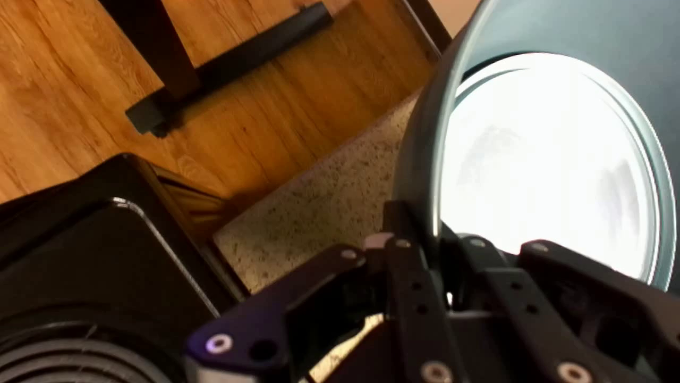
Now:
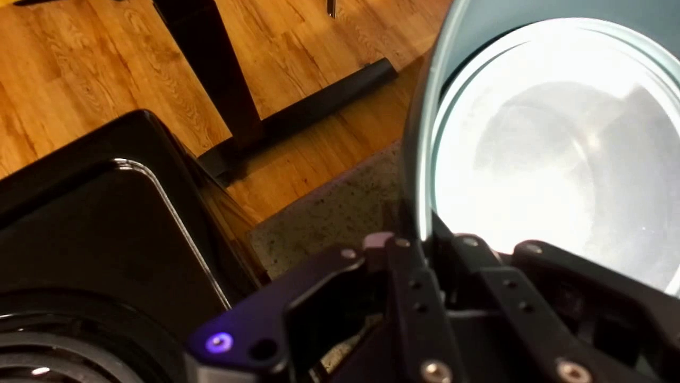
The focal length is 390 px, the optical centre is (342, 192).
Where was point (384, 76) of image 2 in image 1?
[320, 21]
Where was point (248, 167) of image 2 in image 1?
[185, 116]
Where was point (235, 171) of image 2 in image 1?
[172, 120]
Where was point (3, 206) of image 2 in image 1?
[13, 242]
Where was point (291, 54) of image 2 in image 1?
out of view
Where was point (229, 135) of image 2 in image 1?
[161, 84]
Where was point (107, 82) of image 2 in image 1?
[9, 16]
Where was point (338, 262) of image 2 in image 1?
on the gripper
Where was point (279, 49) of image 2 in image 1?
out of view
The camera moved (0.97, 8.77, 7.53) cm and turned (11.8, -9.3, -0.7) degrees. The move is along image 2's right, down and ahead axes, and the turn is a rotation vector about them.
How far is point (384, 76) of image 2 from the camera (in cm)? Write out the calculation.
In image 1: (320, 21)
Lens distortion: small
Without the rotation = (320, 21) rotated by (-11.8, 9.3, 0.7) degrees = (385, 110)
Disparity in y = 110 - 76 = 34 px
Pixels from centre = 110 - 192 = -82 px
Depth = (focal length · move down - pixels from centre · move ahead) / disparity = (390 · 8.77 - (-82) · 7.53) / 34 = (3420.3 - (-617.46)) / 34 = 4037.76 / 34 = 118.8 cm
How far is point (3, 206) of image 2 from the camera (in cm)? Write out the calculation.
In image 1: (13, 242)
Lens distortion: small
Without the rotation = (13, 242) rotated by (-11.8, 9.3, 0.7) degrees = (97, 313)
Disparity in y = 313 - 206 = 107 px
Pixels from centre = 313 - 192 = 121 px
Depth = (focal length · move down - pixels from centre · move ahead) / disparity = (390 · 8.77 - 121 · 7.53) / 107 = (3420.3 - 911.13) / 107 = 2509.17 / 107 = 23.5 cm
